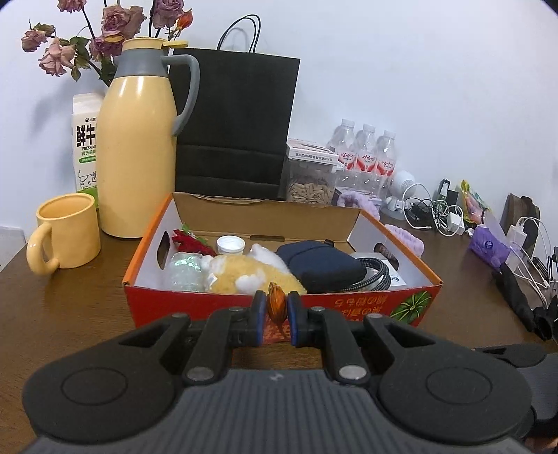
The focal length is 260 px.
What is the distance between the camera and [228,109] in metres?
0.451

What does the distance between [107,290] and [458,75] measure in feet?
3.306

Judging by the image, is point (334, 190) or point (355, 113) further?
point (355, 113)

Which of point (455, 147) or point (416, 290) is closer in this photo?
point (416, 290)

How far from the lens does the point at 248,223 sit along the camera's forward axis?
417 mm

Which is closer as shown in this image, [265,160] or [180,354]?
[180,354]

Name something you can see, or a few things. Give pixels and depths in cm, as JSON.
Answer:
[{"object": "mug", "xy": [66, 234], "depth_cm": 24.9}, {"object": "red cardboard box", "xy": [348, 307], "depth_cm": 22.8}, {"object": "black paper bag", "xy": [237, 122], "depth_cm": 46.3}, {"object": "navy case", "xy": [324, 265], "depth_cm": 26.0}, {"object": "yellow plush toy", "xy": [251, 275], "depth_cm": 21.0}, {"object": "yellow jug", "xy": [139, 149], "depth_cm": 31.6}]

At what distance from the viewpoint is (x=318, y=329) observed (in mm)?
94

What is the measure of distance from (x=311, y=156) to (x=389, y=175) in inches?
10.96

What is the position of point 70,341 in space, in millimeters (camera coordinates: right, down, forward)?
(-204, 106, 179)

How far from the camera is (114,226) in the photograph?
1.138 ft

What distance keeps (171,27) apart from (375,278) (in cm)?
48.6

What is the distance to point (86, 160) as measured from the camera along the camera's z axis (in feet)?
1.227

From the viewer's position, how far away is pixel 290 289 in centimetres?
23.1

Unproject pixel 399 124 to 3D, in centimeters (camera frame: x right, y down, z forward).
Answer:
(33.8, -29.9, 61.9)

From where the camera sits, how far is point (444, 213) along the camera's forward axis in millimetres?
679

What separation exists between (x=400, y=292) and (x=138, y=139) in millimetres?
374

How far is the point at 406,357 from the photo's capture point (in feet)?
0.199
